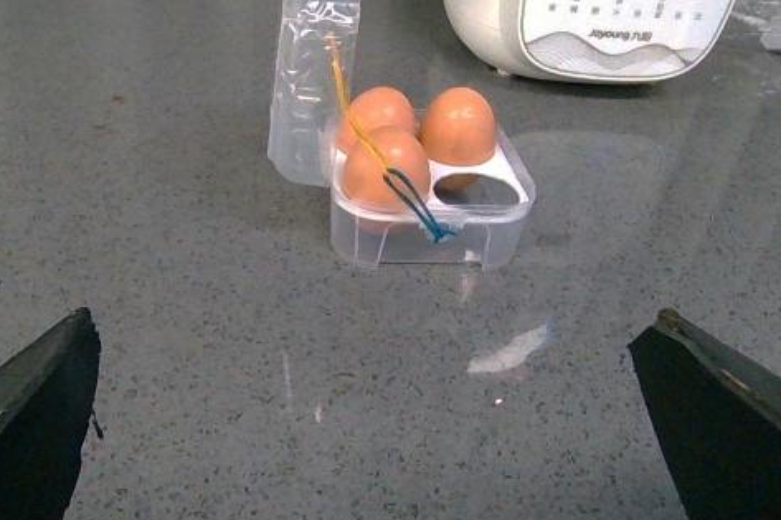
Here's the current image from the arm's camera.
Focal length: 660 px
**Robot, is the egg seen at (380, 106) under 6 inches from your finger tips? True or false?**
false

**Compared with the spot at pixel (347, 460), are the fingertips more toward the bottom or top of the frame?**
top

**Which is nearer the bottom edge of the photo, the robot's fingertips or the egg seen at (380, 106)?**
the robot's fingertips

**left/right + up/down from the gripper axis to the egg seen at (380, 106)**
right 1.1 inches; down 2.4 inches

